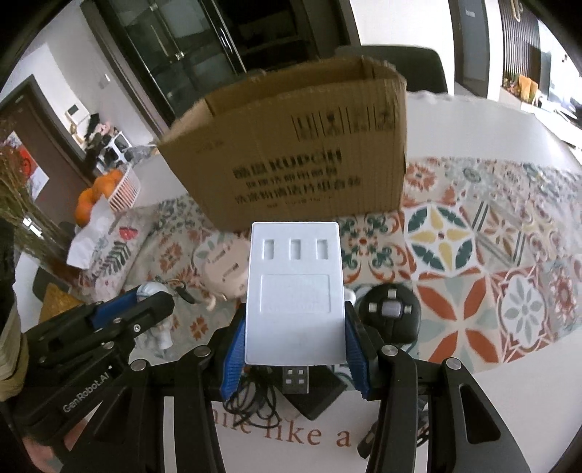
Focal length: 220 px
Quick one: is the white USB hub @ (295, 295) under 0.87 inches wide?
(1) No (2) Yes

1

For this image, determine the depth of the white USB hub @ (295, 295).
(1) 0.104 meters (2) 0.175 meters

1

